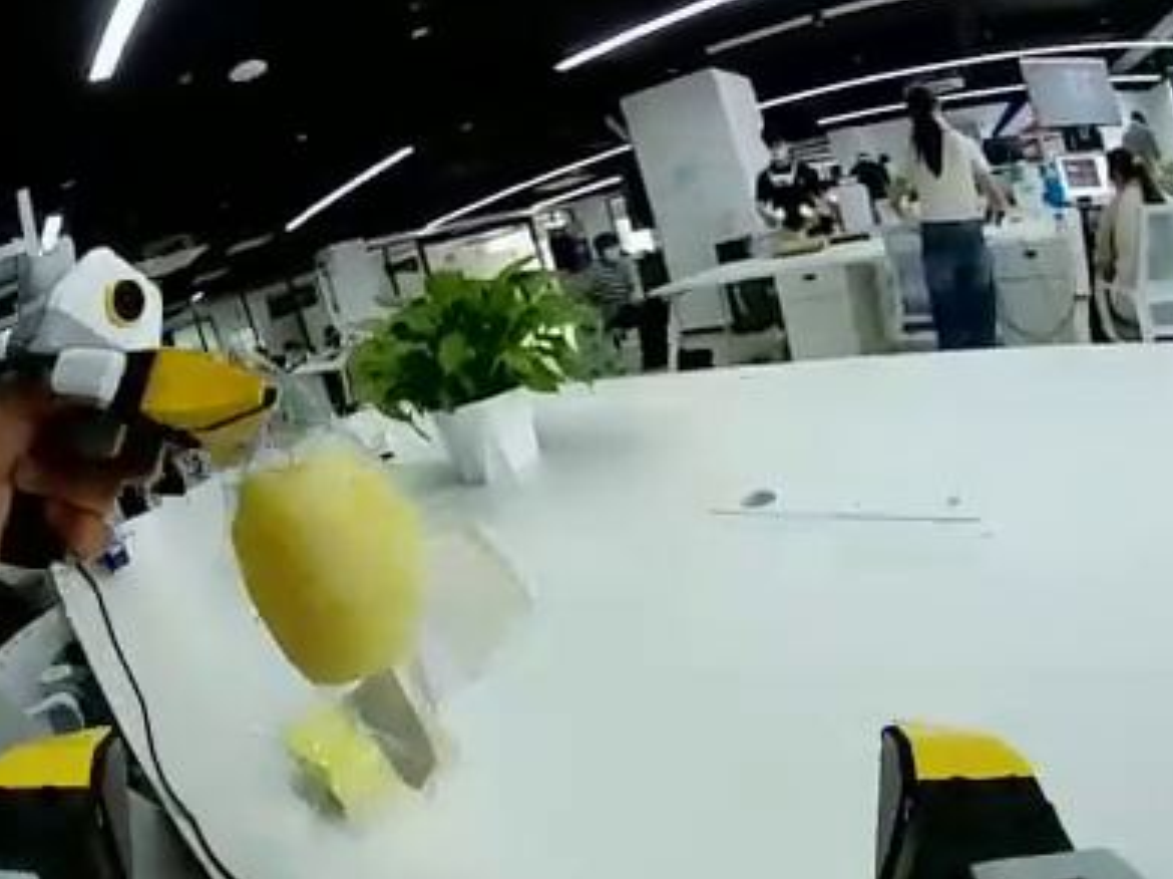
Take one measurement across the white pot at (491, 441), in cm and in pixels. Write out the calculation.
Physical size ≈ 13.9 cm
Edge pixels: (448, 456), (534, 429)
Apparent size = √((534 − 448)² + (456 − 429)²) = 90 px
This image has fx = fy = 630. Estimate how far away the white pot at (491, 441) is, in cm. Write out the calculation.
Distance from the camera = focal length × physical size ÷ apparent size = 630 × 13.9 ÷ 90 = 97.3 cm
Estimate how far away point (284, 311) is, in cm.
580.4
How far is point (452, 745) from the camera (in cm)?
42.1
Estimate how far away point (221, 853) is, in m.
0.351
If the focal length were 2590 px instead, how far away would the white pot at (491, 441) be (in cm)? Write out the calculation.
Distance from the camera = focal length × physical size ÷ apparent size = 2590 × 13.9 ÷ 90 = 400.0 cm
